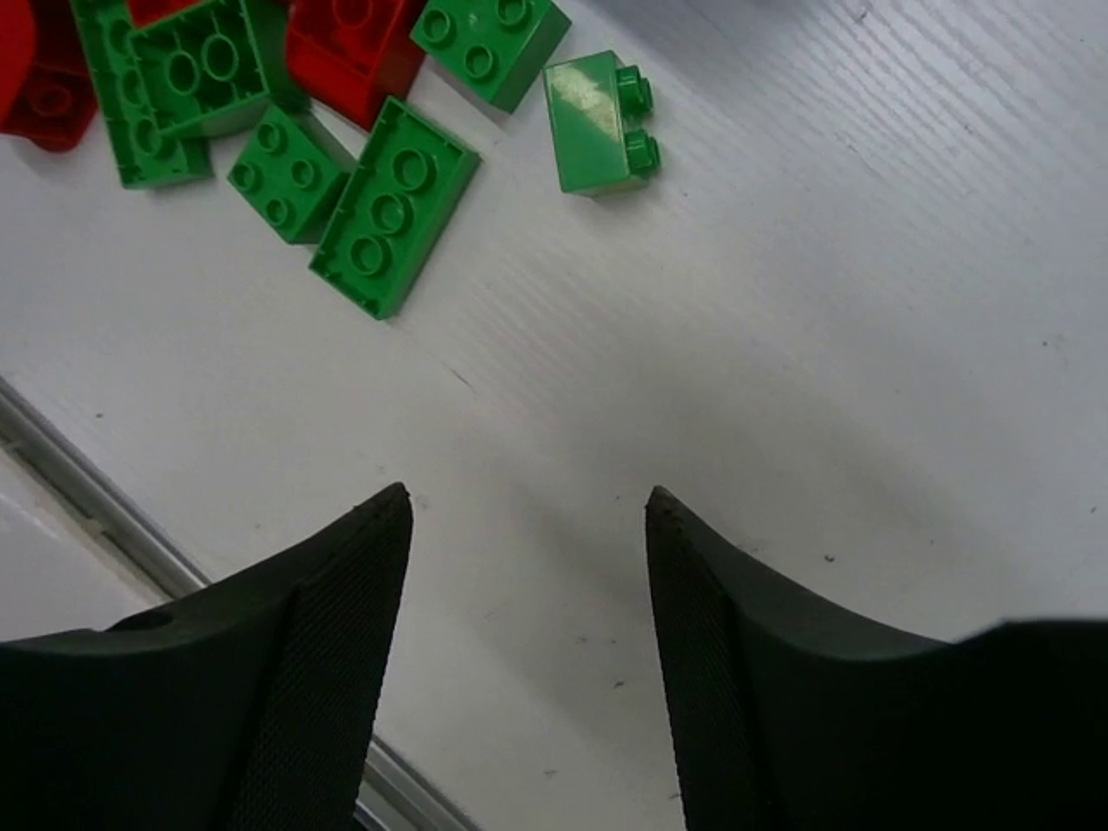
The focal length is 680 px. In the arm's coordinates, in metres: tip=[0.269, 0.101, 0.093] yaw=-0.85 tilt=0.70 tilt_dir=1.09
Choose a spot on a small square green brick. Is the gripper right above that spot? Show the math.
Small square green brick: pixel (289, 172)
Where the gripper would land: (609, 417)
Error right in the picture ≈ -0.099 m
Error up in the picture ≈ 0.078 m
Picture right, in the arm's axes = (cos(yaw), sin(yaw)) = (cos(-0.85), sin(-0.85)) = (0.660, -0.751)
Picture up, in the arm's axes = (-sin(yaw), cos(yaw)) = (0.751, 0.660)
Move = error right × picture right + error up × picture up = -0.099 × (0.660, -0.751) + 0.078 × (0.751, 0.660) = (-0.007, 0.126) m
Target = tip + move = (0.269, 0.101) + (-0.007, 0.126) = (0.262, 0.227) m
Distance to move = √((-0.007)² + 0.126²) = 0.126 m
Lined up (within 0.02 m)? 0.126 ≥ 0.02, so no
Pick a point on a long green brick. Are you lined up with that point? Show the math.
Long green brick: pixel (151, 160)
Where the gripper would land: (609, 417)
Error right in the picture ≈ -0.169 m
Error up in the picture ≈ 0.086 m
Picture right, in the arm's axes = (cos(yaw), sin(yaw)) = (cos(-0.85), sin(-0.85)) = (0.660, -0.751)
Picture up, in the arm's axes = (-sin(yaw), cos(yaw)) = (0.751, 0.660)
Move = error right × picture right + error up × picture up = -0.169 × (0.660, -0.751) + 0.086 × (0.751, 0.660) = (-0.047, 0.184) m
Target = tip + move = (0.269, 0.101) + (-0.047, 0.184) = (0.222, 0.285) m
Distance to move = √((-0.047)² + 0.184²) = 0.190 m
Lined up (within 0.02 m)? 0.190 ≥ 0.02, so no
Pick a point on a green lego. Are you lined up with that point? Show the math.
Green lego: pixel (412, 173)
Where the gripper would land: (609, 417)
Error right in the picture ≈ -0.065 m
Error up in the picture ≈ 0.078 m
Picture right, in the arm's axes = (cos(yaw), sin(yaw)) = (cos(-0.85), sin(-0.85)) = (0.660, -0.751)
Picture up, in the arm's axes = (-sin(yaw), cos(yaw)) = (0.751, 0.660)
Move = error right × picture right + error up × picture up = -0.065 × (0.660, -0.751) + 0.078 × (0.751, 0.660) = (0.016, 0.100) m
Target = tip + move = (0.269, 0.101) + (0.016, 0.100) = (0.285, 0.201) m
Distance to move = √(0.016² + 0.100²) = 0.101 m
Lined up (within 0.02 m)? 0.101 ≥ 0.02, so no
